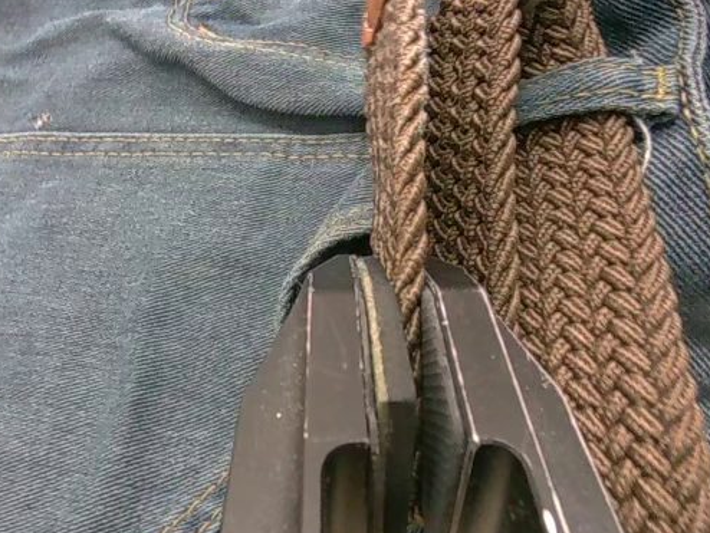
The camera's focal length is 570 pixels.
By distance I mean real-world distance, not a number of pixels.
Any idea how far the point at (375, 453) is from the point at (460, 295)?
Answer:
2.4 cm
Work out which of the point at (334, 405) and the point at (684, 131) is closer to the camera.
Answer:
The point at (334, 405)
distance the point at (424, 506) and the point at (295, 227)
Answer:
10.4 cm
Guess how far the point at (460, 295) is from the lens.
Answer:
7.4 cm
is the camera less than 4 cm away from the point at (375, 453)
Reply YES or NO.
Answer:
NO
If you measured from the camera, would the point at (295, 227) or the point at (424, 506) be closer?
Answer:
The point at (424, 506)
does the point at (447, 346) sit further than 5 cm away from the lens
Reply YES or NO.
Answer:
YES
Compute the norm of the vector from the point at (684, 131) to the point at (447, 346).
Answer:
7.7 cm
